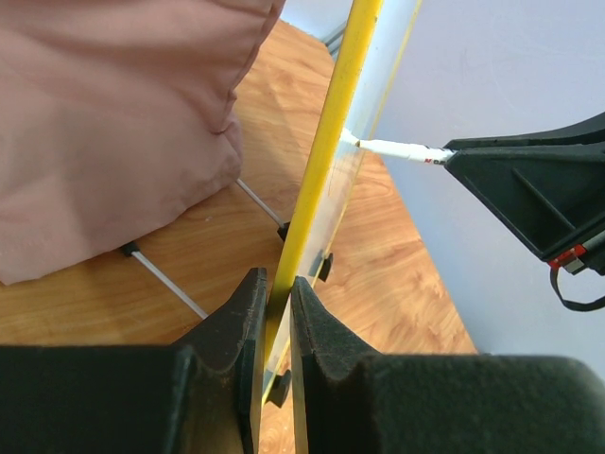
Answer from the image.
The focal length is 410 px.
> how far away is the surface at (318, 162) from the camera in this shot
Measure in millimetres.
I'd say 109 millimetres.
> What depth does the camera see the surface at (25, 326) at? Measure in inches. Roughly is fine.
Estimated at 8 inches.
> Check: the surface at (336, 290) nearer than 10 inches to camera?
No
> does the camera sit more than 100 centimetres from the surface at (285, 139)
No
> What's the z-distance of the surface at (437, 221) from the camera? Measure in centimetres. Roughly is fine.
I'd estimate 82 centimetres.
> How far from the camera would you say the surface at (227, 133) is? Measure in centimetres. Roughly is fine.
It's about 37 centimetres away.
